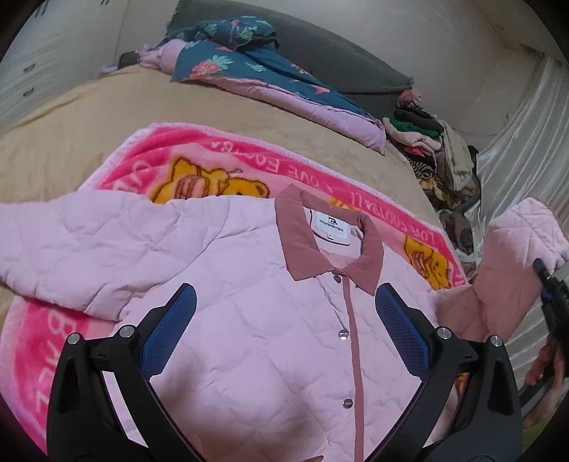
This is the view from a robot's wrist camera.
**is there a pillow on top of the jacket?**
No, there's no pillow on the jacket.

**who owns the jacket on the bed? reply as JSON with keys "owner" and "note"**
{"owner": null, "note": "can't tell who owns it from the photo"}

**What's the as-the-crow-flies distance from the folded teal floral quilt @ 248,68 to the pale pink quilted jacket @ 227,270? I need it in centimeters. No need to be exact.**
104 cm

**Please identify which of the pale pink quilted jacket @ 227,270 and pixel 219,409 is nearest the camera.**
pixel 219,409

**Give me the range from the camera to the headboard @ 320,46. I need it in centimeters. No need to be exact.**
128 cm

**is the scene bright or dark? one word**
Bright

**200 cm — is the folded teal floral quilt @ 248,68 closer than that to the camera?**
yes

